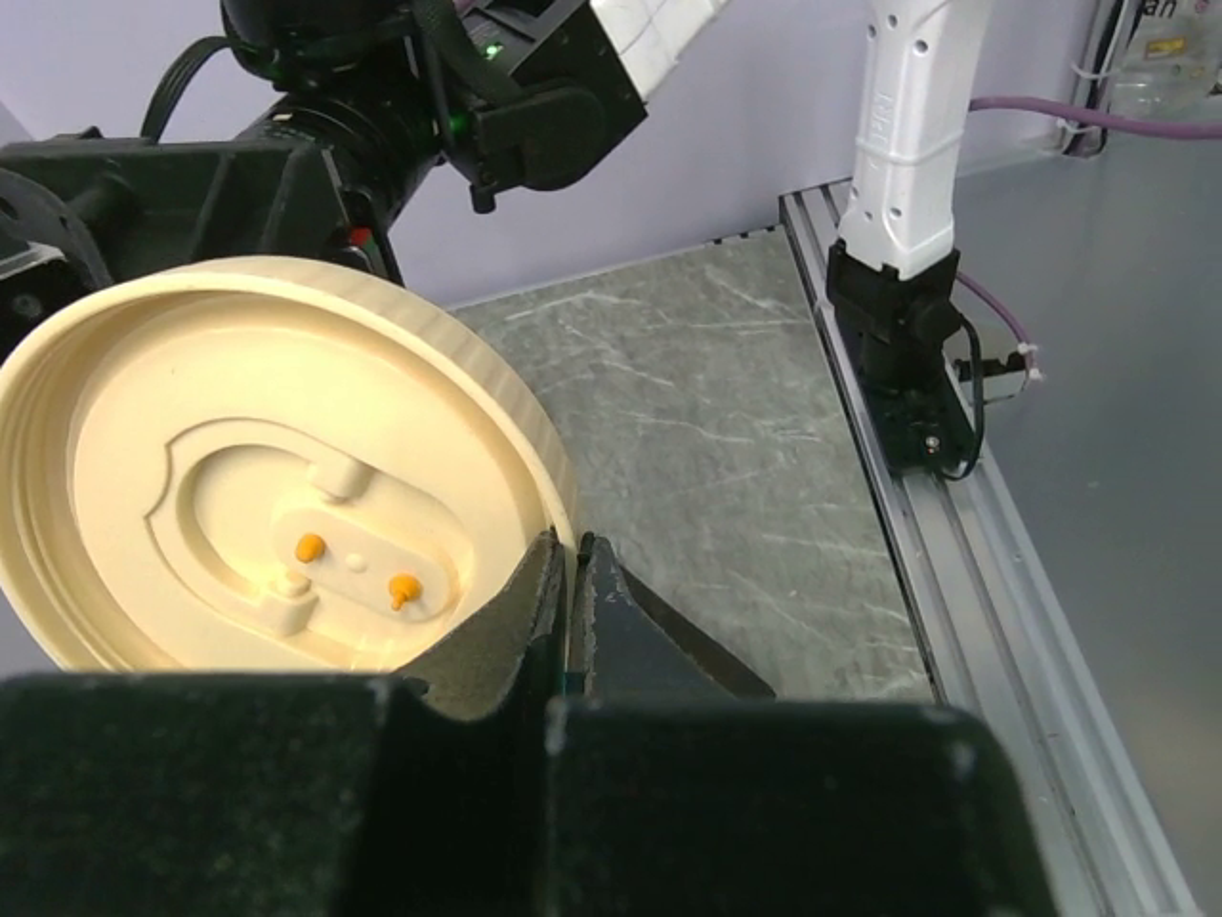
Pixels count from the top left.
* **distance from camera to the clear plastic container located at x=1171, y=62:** 28.1 inches.
